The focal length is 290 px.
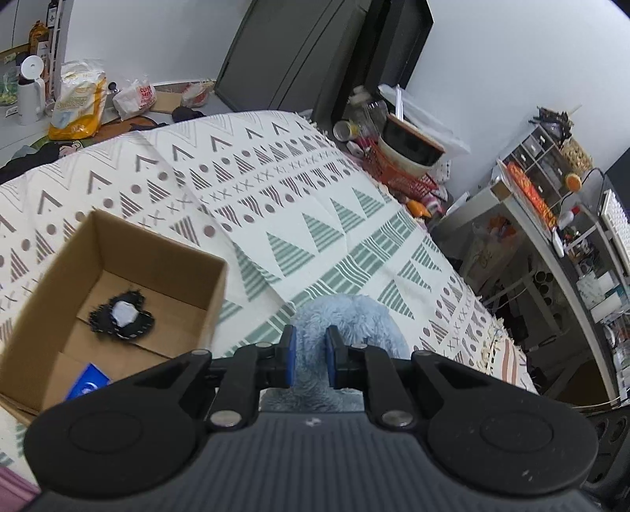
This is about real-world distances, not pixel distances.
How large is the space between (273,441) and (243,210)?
410 mm

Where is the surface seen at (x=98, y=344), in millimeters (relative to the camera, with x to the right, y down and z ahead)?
(-219, 84, 234)

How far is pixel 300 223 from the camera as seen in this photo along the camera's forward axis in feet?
1.535

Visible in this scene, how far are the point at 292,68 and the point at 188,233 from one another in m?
1.158

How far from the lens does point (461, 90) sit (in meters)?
0.791

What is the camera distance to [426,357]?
3.63 inches

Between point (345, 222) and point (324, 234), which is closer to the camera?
point (324, 234)

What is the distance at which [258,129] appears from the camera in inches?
21.92

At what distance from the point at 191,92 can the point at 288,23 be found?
59.5cm

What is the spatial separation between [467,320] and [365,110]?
0.605 m

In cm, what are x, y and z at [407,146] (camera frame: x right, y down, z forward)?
(21.5, -26.1, 59.9)

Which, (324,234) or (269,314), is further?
(324,234)

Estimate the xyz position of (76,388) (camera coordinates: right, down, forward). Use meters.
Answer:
(-0.208, 0.112, 0.178)

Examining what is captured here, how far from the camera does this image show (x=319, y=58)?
1042mm

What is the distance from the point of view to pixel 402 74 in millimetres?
847

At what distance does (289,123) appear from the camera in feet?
2.061

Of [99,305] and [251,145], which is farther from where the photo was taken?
[251,145]

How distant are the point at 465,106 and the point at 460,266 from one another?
22.38 inches

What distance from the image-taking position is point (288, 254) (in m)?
0.423

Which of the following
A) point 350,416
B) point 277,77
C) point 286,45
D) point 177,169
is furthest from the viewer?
point 277,77

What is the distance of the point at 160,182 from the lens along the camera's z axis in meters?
0.375

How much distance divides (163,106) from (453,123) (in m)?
1.265

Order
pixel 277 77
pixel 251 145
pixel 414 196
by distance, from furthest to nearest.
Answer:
pixel 277 77, pixel 414 196, pixel 251 145
